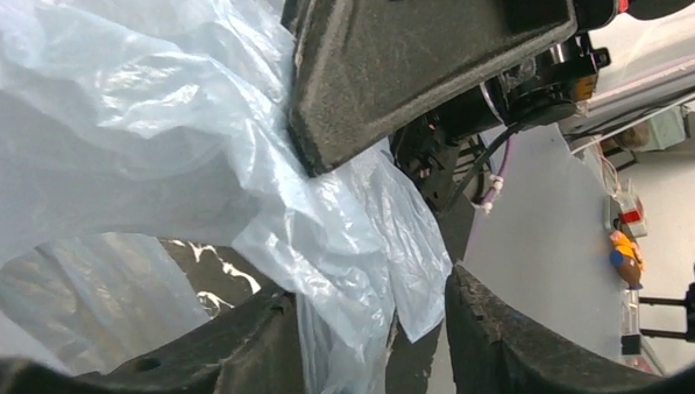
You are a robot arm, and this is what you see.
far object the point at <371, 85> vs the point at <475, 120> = point at <475, 120>
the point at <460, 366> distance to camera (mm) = 121
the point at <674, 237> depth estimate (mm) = 2397
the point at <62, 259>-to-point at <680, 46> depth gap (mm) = 125
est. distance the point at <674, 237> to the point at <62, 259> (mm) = 2813
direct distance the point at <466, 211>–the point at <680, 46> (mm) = 214
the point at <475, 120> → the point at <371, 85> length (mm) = 361
